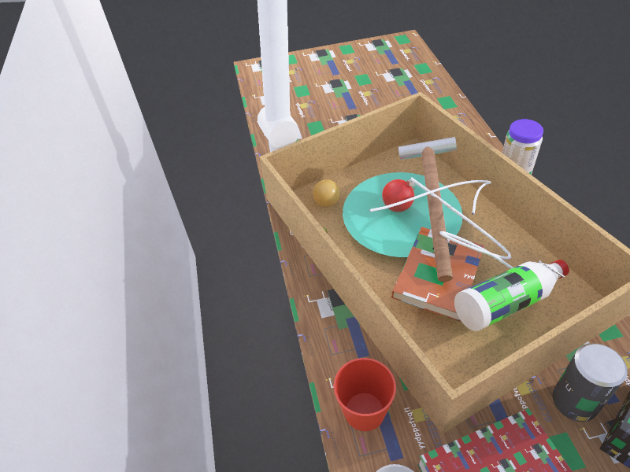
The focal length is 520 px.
What depth does the camera see the hammer located at <434, 201> at?
=> 95.8cm
What depth does the camera see the point at <233, 201> at?
=> 232.7cm
What depth does the camera see the plate located at <389, 223> at?
=> 106.3cm
What depth does the camera see the book located at <424, 277> at?
=> 91.0cm
What depth does the camera see the point at <305, 171> at?
=> 113.4cm
What depth does the camera see the point at <479, 96> at?
=> 273.0cm
Give me the depth of the point at <53, 330>.
=> 66.6cm
